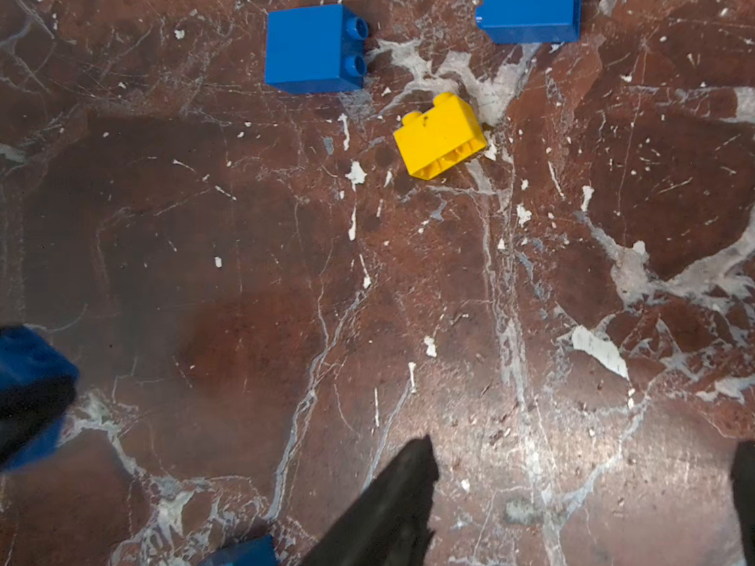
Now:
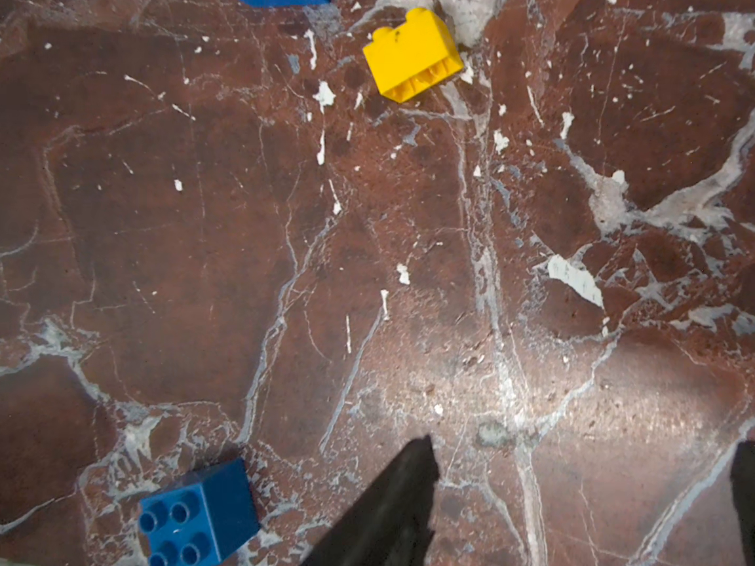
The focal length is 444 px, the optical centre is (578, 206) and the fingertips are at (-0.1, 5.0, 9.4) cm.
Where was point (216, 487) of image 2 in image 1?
out of view
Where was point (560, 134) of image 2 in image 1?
[580, 207]
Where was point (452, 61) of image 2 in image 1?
[476, 141]
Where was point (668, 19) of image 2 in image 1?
[681, 95]
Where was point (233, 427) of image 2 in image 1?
[263, 502]
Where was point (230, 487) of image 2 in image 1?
out of view
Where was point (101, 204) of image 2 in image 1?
[146, 281]
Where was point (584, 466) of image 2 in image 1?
[614, 545]
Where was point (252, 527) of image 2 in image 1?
out of view
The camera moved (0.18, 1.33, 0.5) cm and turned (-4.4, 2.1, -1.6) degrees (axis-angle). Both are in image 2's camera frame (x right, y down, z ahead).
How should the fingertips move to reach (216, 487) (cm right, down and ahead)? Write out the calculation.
Same point in image 1: out of view, so can't triangulate
Depth ~ 18.6 cm
Right of the camera ~ -15.2 cm
Down from the camera ~ 11.1 cm
Offset = (right, down, depth) - fingertips = (-15.2, 11.1, 18.6) - (-0.1, 5.0, 9.4) = (-15.1, 6.1, 9.2) cm
Is that point where the fingertips would close? no
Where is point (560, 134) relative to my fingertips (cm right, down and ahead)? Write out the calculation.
Same point in image 1: (580, 207)
Lens distortion: small, but non-square pixels can throw off triangulation
Depth ~ 18.0 cm
Right of the camera ~ -0.8 cm
Down from the camera ~ -2.7 cm
Offset = (right, down, depth) - fingertips = (-0.8, -2.7, 18.0) - (-0.1, 5.0, 9.4) = (-0.7, -7.7, 8.6) cm
Is that point where the fingertips would close? no
